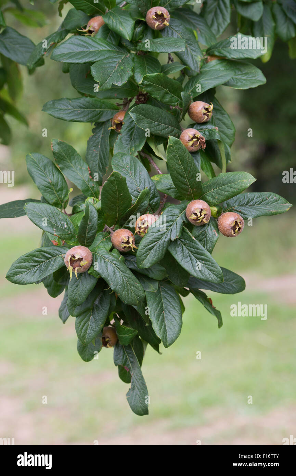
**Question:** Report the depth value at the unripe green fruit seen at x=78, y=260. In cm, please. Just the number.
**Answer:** 74.4

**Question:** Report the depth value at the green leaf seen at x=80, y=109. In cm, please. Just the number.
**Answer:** 86.2

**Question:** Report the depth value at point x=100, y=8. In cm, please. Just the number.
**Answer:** 87.2

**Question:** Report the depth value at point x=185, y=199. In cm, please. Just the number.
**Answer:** 78.5

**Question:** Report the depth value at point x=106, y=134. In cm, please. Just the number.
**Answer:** 88.7

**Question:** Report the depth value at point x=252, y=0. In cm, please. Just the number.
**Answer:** 104.0

